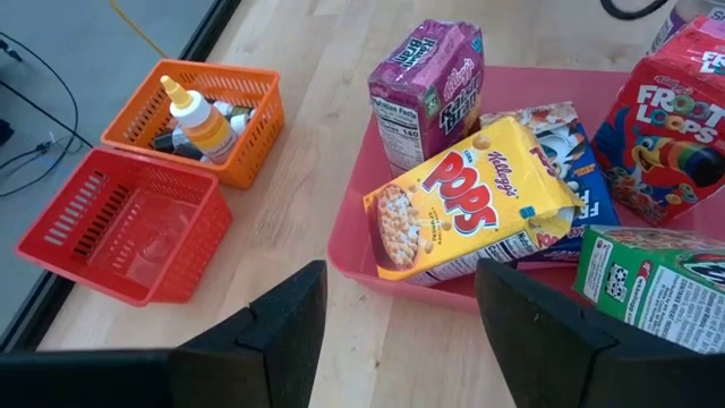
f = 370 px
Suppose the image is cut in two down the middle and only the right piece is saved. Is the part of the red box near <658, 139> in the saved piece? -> yes
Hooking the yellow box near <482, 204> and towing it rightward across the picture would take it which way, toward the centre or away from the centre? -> away from the centre
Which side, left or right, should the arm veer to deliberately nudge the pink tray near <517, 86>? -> right
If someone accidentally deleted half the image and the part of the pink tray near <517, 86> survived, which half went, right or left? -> left
